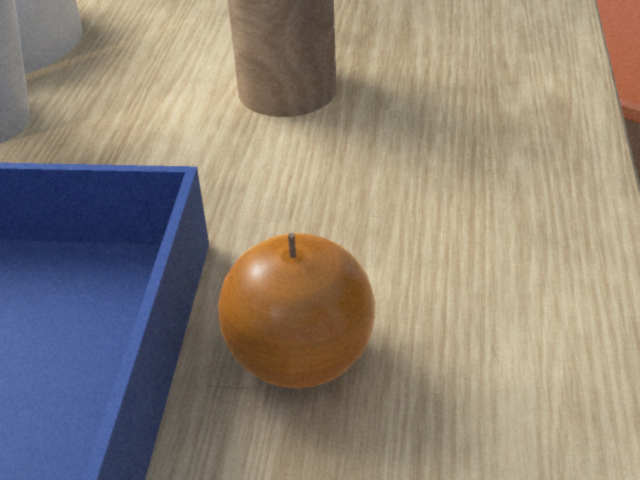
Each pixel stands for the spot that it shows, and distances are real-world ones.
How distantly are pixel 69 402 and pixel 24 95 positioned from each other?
0.219 m

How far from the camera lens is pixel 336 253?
33.7 centimetres

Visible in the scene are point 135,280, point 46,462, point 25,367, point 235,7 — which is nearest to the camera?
point 46,462

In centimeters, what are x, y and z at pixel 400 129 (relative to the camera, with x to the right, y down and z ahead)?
(4.4, -6.1, 49.2)

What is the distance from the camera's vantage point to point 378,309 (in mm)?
387

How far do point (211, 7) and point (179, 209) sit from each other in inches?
11.18

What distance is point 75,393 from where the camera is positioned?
0.354m

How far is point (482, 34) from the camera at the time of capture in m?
0.570

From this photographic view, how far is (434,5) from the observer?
603 millimetres

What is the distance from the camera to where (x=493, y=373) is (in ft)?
1.172

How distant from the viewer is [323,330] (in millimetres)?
321

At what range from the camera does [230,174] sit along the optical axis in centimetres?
46.6

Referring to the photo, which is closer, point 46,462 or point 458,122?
point 46,462

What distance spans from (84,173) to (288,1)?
0.471 feet

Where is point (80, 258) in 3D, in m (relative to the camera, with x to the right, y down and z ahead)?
(-0.111, 0.009, 0.415)

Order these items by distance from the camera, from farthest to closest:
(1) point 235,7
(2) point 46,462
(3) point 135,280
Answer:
(1) point 235,7 → (3) point 135,280 → (2) point 46,462

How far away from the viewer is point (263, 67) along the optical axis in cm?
48.7

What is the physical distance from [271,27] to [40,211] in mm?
154

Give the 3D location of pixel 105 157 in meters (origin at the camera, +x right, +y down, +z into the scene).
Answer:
(-0.116, -0.044, 0.482)

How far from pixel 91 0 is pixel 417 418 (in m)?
0.422

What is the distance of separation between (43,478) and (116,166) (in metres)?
0.140
